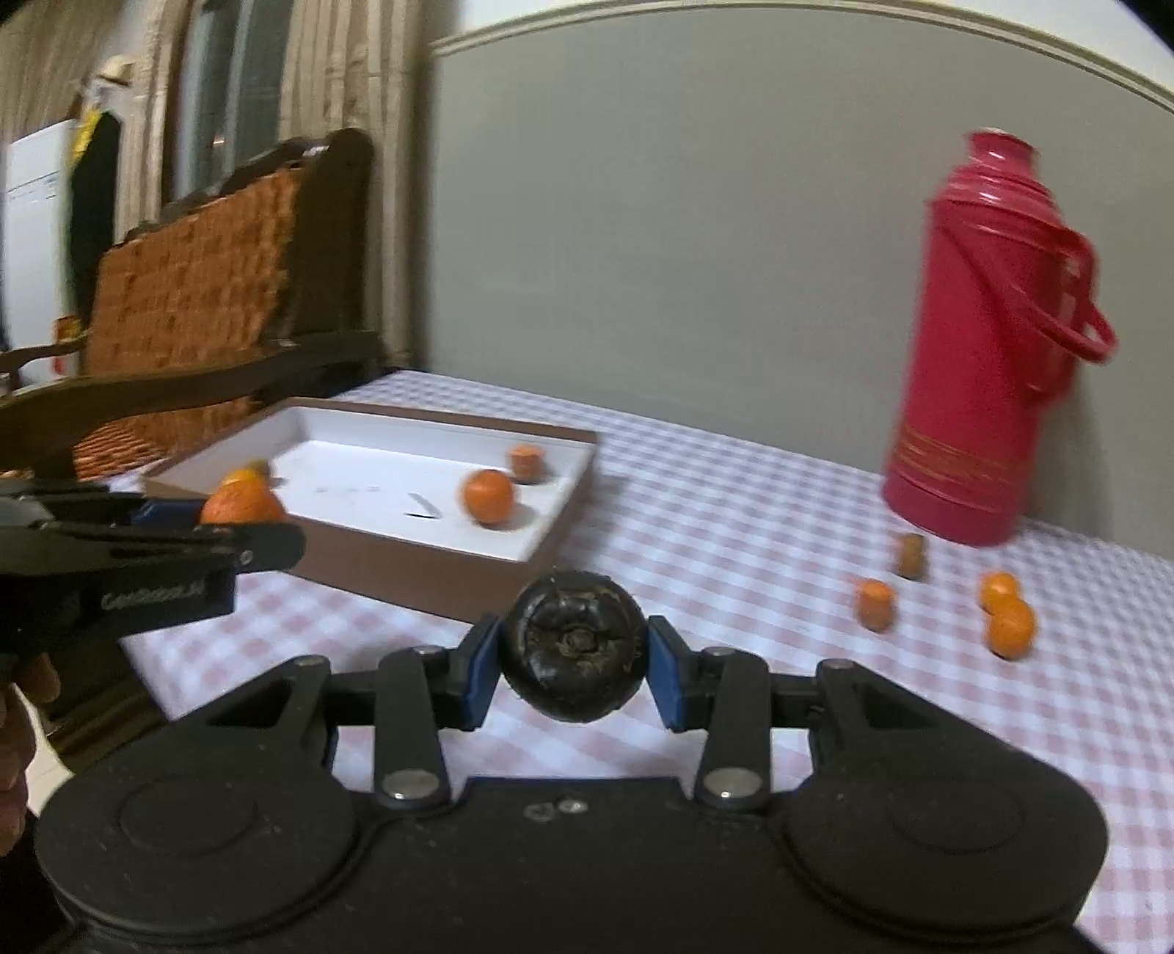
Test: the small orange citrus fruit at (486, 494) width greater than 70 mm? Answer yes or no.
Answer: no
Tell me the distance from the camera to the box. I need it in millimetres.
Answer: 455 mm
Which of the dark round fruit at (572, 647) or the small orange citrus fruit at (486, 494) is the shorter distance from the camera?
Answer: the dark round fruit
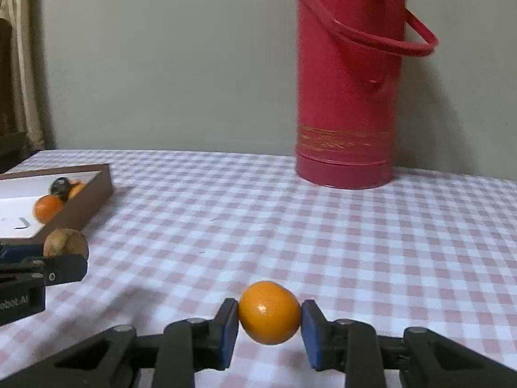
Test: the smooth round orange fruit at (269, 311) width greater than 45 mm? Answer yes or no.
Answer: no
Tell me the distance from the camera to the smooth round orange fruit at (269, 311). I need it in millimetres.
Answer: 132 mm
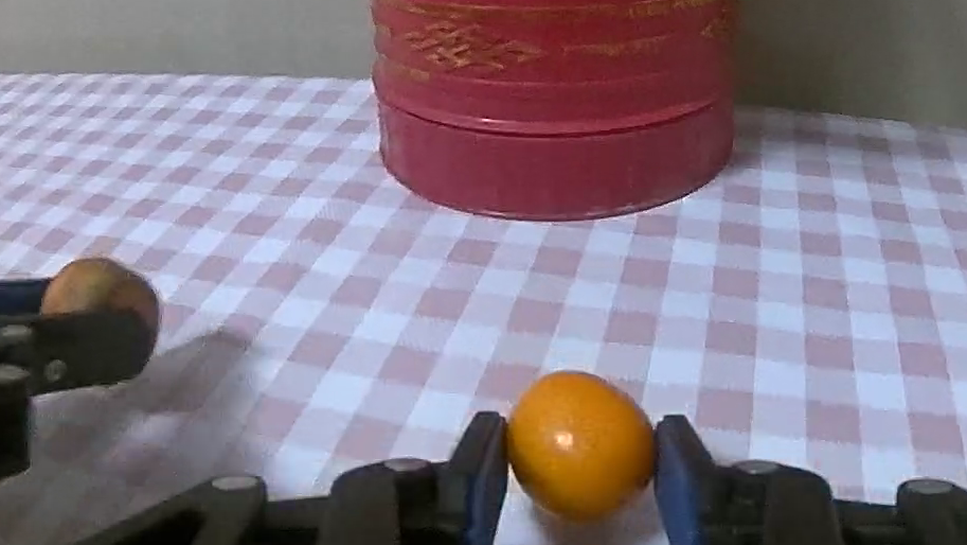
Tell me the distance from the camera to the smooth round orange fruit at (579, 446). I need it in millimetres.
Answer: 132 mm
